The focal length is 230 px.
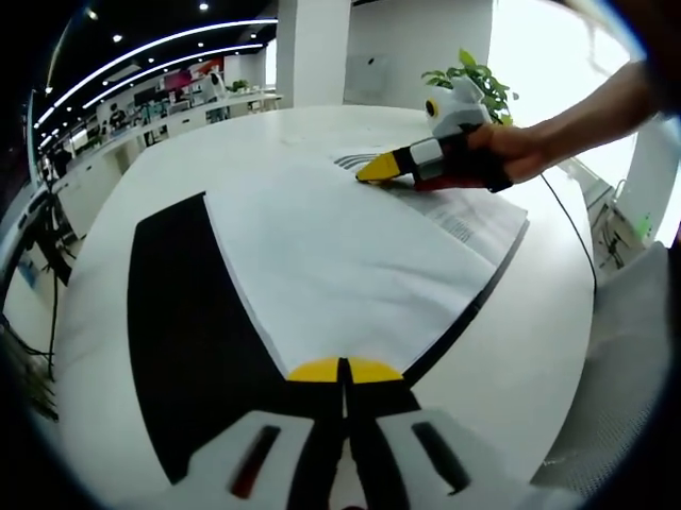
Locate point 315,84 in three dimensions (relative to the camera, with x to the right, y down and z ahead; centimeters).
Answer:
(-34.2, -211.7, 217.7)

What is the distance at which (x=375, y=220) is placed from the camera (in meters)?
0.215

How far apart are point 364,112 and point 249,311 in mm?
942

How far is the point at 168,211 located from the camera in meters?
0.226

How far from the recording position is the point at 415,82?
205.5cm

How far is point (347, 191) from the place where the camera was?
25.4cm

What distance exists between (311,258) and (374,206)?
0.317ft

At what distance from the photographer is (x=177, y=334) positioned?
119mm

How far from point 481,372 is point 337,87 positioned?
3.209 metres

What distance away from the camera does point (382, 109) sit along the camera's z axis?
951 mm

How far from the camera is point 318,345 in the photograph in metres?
0.126

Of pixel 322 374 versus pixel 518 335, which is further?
pixel 518 335

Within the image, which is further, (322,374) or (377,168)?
(377,168)

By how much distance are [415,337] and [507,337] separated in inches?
3.23

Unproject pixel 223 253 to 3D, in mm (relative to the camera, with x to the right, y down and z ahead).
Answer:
(-105, -1, 178)

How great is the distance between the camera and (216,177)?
0.292 m

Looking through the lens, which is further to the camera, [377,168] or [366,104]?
[366,104]
